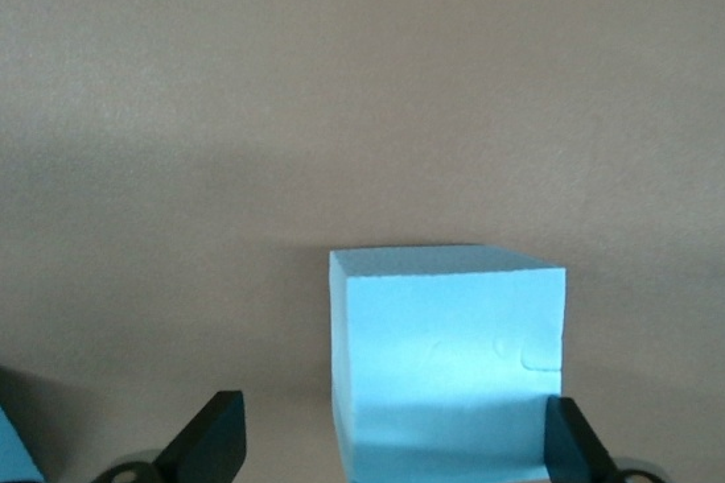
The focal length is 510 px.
gap fingertips the light blue block located at (447, 334): 4.8 centimetres.
